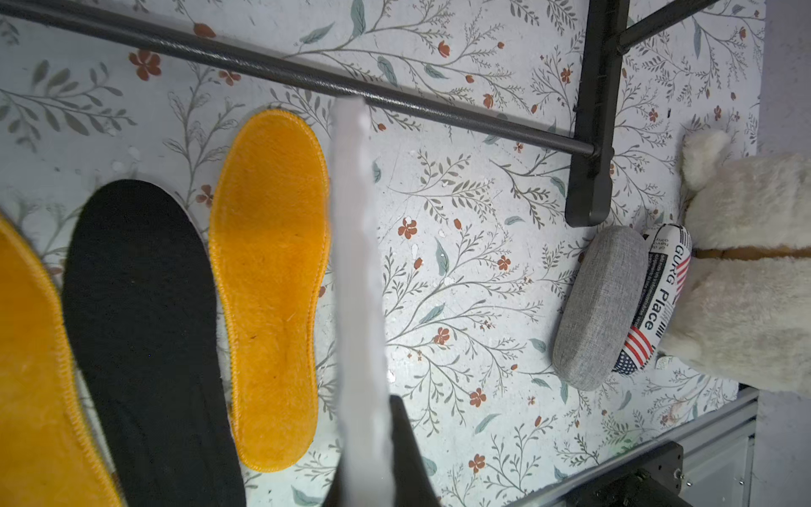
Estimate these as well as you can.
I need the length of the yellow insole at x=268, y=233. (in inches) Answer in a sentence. It comes to about 9.3 inches.
